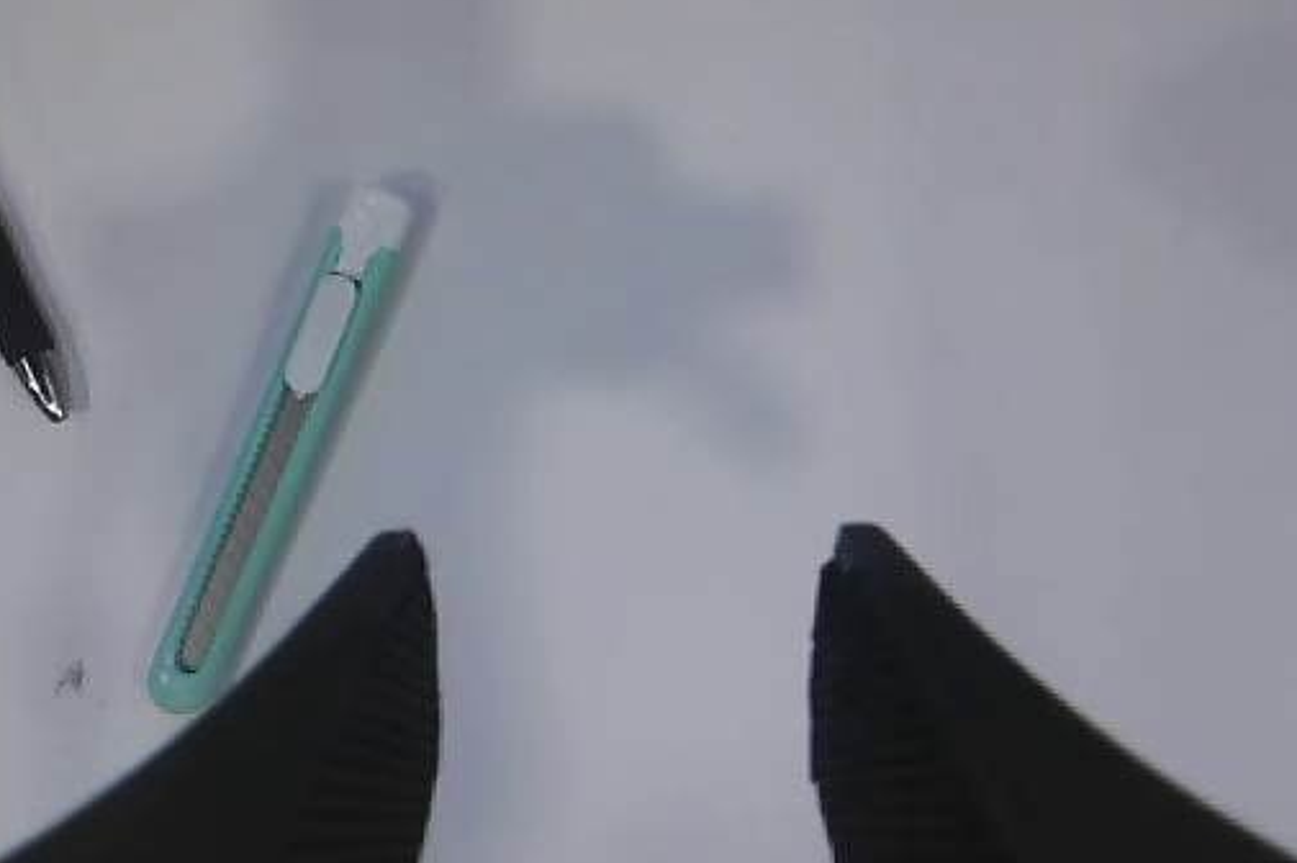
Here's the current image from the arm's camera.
What is the real-world size of the green utility knife at its longest? Roughly is fine. -> Approximately 13 cm.
I'd like the distance from the camera to the green utility knife. Roughly is fine. -> Approximately 29 cm.
